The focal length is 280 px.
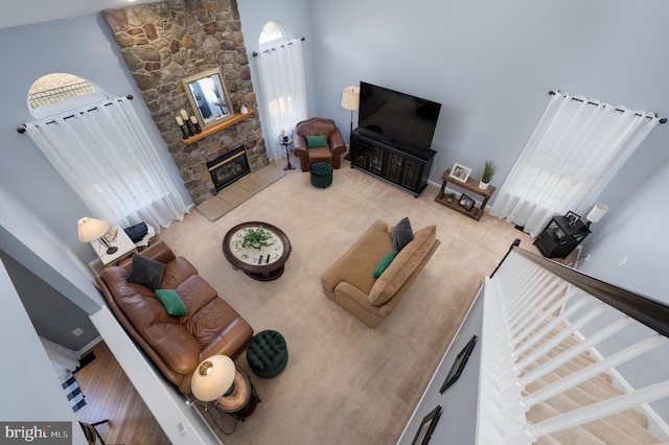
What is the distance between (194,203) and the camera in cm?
522

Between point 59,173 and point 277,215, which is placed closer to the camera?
point 59,173

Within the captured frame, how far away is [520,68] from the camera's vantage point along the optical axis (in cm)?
380

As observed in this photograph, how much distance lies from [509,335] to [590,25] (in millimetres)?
3743

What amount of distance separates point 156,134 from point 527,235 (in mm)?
6131

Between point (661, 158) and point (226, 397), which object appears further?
point (661, 158)

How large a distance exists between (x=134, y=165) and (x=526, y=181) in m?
5.99

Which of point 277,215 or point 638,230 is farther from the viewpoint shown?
point 277,215

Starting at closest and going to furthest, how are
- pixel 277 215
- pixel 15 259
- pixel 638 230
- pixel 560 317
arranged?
pixel 560 317 → pixel 15 259 → pixel 638 230 → pixel 277 215

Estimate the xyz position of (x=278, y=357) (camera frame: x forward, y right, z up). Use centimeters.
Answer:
(310, -61, -147)

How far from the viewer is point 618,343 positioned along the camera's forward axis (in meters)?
2.33

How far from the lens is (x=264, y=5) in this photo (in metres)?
4.69

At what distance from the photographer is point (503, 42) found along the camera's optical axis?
3766 mm

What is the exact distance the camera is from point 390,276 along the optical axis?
3.11 meters

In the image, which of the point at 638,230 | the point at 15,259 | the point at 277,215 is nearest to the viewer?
the point at 15,259

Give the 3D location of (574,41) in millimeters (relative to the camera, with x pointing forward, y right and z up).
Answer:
(3328, 2809, 2124)

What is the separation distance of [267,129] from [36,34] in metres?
3.40

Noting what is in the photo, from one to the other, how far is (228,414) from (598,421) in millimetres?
3088

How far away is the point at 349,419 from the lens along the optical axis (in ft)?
9.77

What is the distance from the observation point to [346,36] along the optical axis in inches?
203

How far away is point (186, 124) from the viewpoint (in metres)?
4.49

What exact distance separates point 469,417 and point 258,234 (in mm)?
3323

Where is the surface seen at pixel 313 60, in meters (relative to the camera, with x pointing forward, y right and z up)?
(5.98, -0.45, 3.42)
